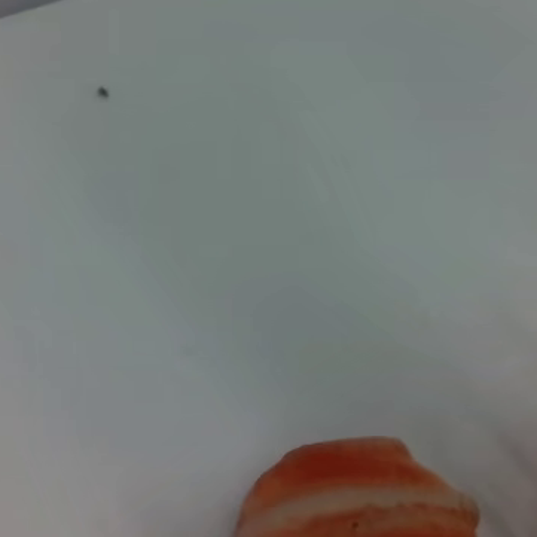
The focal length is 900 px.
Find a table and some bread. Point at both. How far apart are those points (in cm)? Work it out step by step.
Table: at (11, 162), depth ≈ 31.5 cm
Bread: at (360, 512), depth ≈ 20.5 cm
Difference across the image ≈ 13.3 cm
Depth difference = 31.5 - 20.5 = 11.0 cm
Total distance = sqrt(difference across the image^2 + depth difference^2) = sqrt(13.3^2 + 11.0^2) = 17.3 cm
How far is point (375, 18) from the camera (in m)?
0.390
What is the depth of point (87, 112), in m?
0.335
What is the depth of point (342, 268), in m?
0.300
